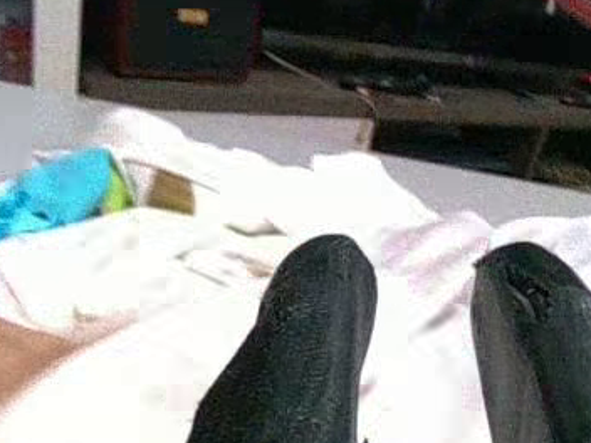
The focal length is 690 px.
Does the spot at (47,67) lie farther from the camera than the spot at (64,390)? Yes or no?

Yes

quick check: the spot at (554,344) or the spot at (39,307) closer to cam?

The spot at (554,344)

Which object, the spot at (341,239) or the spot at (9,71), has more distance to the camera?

The spot at (9,71)

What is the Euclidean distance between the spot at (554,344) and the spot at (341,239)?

3.7 centimetres

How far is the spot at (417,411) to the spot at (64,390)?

10.1 centimetres

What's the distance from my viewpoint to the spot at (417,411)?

19.8 centimetres

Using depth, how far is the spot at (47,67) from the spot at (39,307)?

86.7 centimetres

